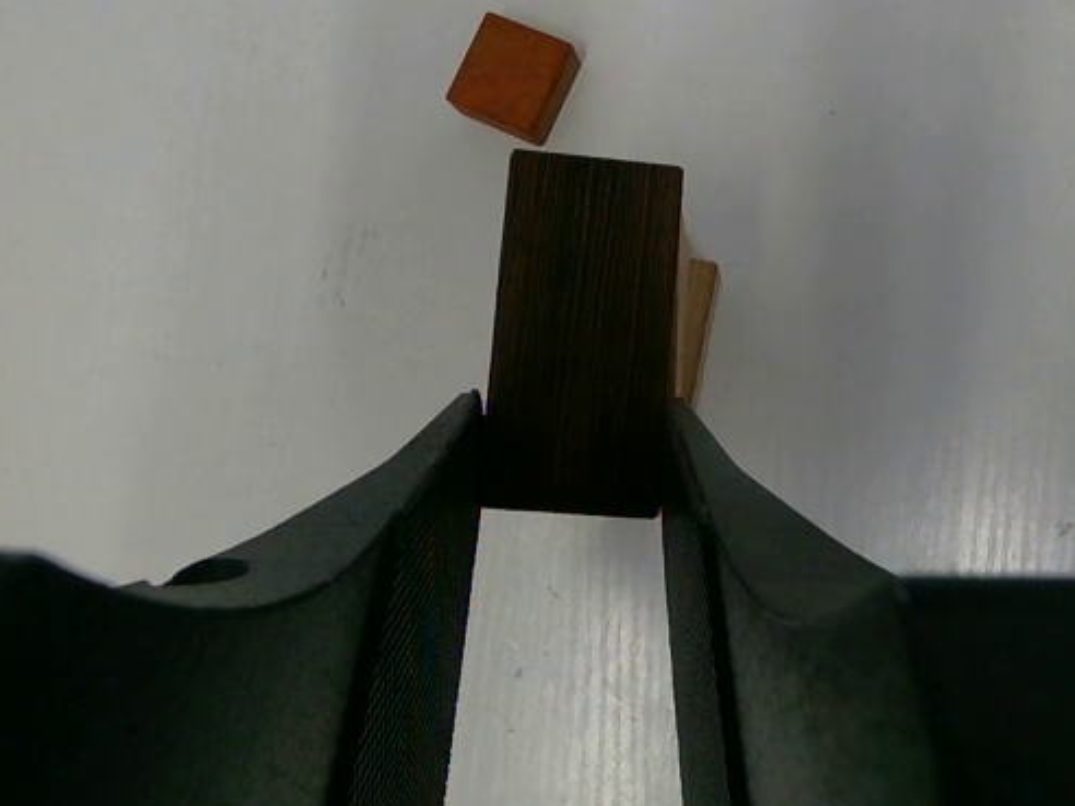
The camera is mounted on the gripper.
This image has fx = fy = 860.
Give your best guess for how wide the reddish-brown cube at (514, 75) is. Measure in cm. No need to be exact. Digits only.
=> 3
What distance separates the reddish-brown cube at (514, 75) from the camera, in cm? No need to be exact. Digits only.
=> 25
